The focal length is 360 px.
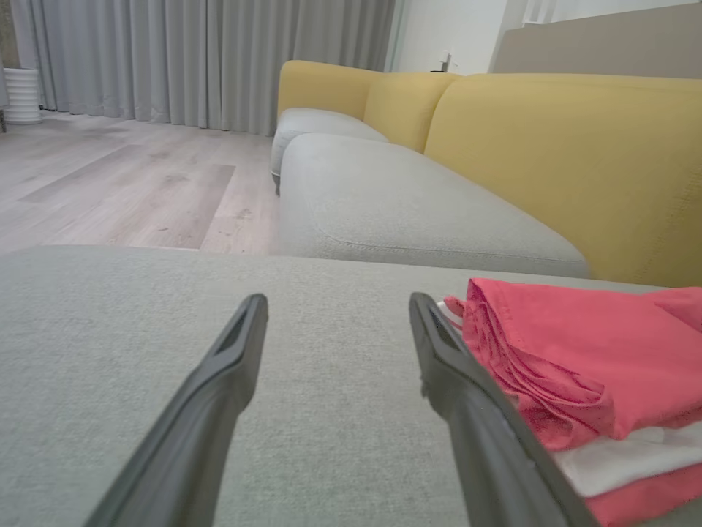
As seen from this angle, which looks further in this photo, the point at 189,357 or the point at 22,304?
the point at 22,304

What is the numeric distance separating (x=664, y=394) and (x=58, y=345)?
1.185 ft

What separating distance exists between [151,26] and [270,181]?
6.950ft

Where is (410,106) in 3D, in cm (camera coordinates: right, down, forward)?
(28.6, -75.9, 176.1)

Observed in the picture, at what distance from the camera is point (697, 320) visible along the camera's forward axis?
0.24m

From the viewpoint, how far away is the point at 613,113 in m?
0.73

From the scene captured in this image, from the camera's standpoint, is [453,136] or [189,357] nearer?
[189,357]

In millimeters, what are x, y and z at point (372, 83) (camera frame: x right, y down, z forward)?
(150, -1277, 2582)

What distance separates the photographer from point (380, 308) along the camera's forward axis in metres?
0.31

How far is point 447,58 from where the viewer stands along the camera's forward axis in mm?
2128

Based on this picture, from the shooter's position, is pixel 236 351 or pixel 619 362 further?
pixel 619 362

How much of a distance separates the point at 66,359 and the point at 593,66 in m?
1.50

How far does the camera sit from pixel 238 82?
3.21 metres

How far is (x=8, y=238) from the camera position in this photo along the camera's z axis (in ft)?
3.34

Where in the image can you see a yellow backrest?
(601, 161)

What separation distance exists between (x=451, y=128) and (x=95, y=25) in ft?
10.45

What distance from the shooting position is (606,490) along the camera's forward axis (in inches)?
6.51

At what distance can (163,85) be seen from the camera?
3.09m
